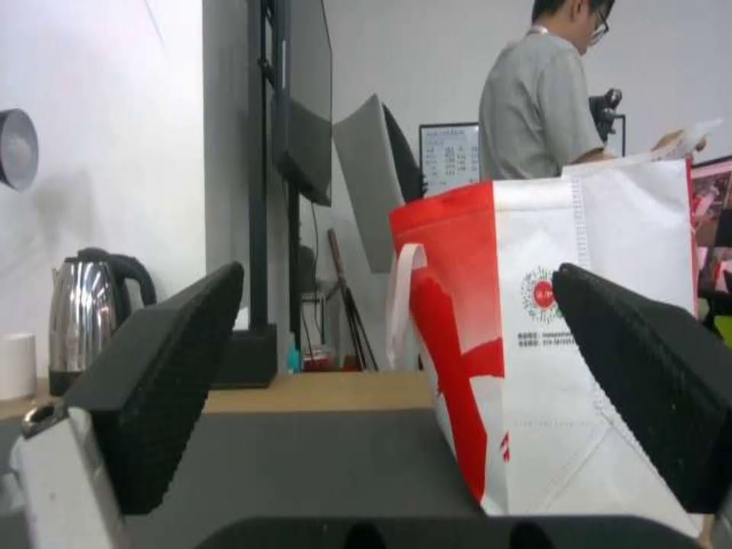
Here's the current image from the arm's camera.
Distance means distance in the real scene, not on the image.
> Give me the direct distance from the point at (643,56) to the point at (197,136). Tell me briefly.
Somewhere around 324.6 centimetres.
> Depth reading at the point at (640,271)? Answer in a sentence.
That's 35.0 centimetres.
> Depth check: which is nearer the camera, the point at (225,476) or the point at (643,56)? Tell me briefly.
the point at (225,476)
